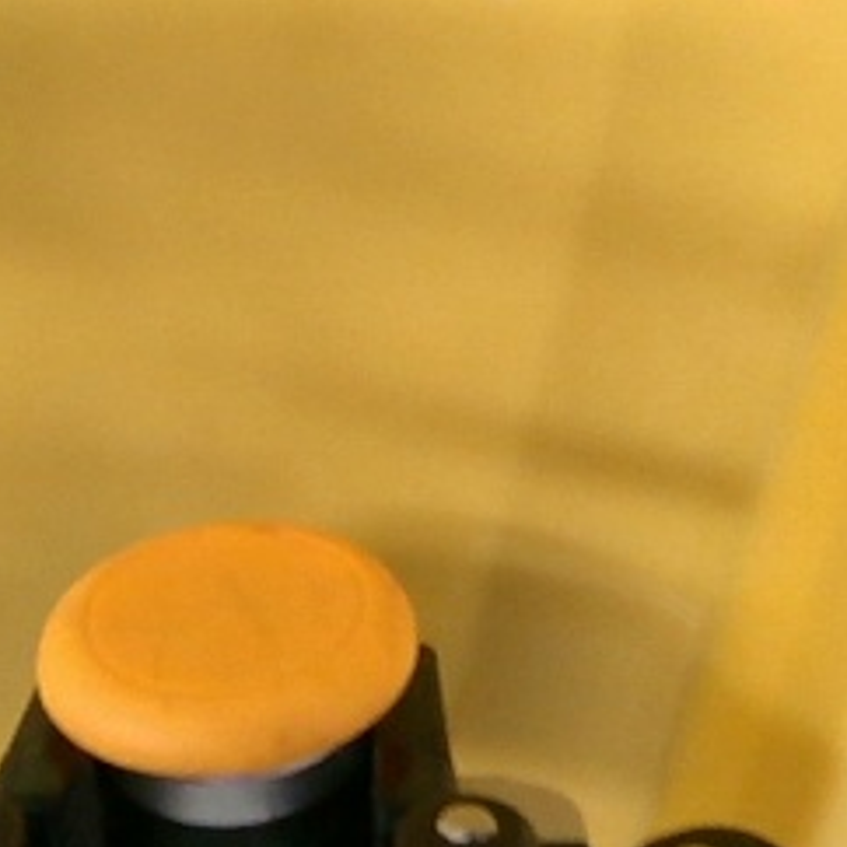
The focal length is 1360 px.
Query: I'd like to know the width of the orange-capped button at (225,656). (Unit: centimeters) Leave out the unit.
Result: 4
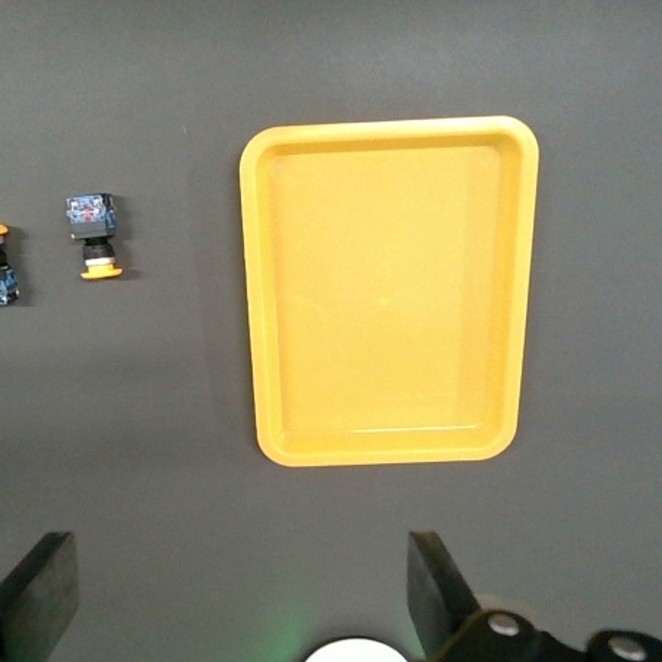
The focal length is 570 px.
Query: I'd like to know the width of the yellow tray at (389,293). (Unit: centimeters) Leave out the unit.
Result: 26
